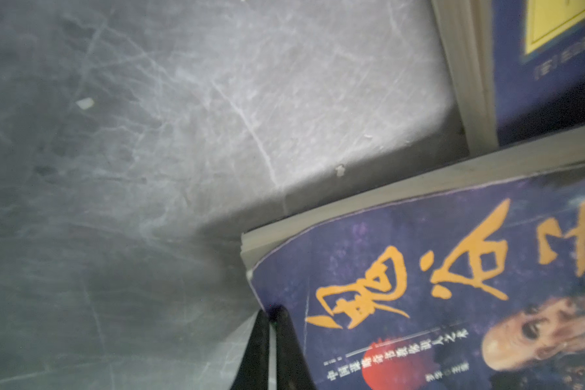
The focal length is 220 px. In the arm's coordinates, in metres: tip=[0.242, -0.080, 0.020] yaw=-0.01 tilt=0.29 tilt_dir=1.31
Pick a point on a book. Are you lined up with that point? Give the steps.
Book: at (523, 46)
Where the gripper would land: (270, 300)
Gap right in the picture ≈ 0.090 m
Gap up in the picture ≈ 0.102 m
Picture right, in the arm's axes = (cos(yaw), sin(yaw)) = (cos(-0.01), sin(-0.01)) = (1.000, -0.010)
Picture up, in the arm's axes = (-sin(yaw), cos(yaw)) = (0.010, 1.000)
Move = gap right × picture right + gap up × picture up = 0.090 × (1.000, -0.010) + 0.102 × (0.010, 1.000) = (0.091, 0.101) m
New position = tip + move = (0.242, -0.080) + (0.091, 0.101) = (0.333, 0.021) m
Length of the move = √(0.091² + 0.101²) = 0.136 m
Lined up (within 0.02 m)? 0.136 ≥ 0.02, so no
